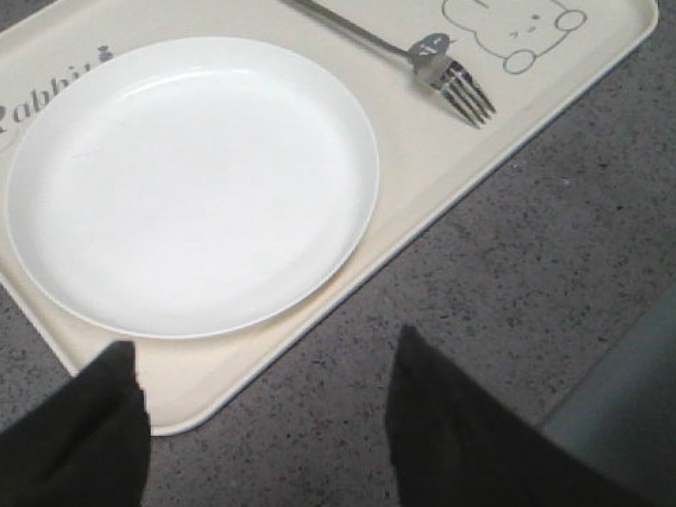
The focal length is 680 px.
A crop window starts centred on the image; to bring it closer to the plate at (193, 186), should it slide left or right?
left
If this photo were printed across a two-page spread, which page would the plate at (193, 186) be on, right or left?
left
